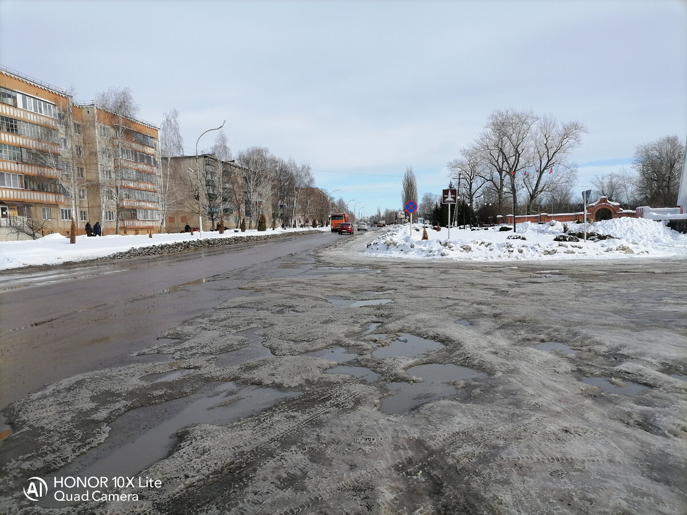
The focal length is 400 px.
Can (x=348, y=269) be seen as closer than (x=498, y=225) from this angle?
Yes

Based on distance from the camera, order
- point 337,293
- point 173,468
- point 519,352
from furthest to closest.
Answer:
point 337,293 → point 519,352 → point 173,468

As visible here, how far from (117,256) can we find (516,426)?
24244mm

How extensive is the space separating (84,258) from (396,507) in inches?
943

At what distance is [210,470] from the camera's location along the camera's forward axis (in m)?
2.58

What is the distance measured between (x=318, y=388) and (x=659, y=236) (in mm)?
29169

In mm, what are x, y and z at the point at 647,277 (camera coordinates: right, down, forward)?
(8948, 582, 11656)

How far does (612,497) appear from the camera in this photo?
7.36ft

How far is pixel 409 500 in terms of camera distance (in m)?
2.27

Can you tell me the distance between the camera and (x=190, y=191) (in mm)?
63281

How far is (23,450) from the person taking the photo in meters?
2.90

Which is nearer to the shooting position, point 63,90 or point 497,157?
point 63,90

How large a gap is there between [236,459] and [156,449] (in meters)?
0.67

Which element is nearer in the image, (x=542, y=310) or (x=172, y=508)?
(x=172, y=508)

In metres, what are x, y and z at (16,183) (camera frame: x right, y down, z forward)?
(-34.10, -7.74, 41.31)

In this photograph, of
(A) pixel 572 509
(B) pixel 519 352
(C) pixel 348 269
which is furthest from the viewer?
(C) pixel 348 269

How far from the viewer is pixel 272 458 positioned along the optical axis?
8.86 ft

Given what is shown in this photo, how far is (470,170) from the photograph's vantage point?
7631 cm

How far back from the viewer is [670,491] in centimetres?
228

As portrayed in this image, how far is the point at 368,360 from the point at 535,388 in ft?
5.89

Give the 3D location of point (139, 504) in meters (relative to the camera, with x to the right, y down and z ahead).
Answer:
(-1.18, 1.44, 2.29)

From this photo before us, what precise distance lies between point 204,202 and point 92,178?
19.7m

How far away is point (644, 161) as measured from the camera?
228 feet
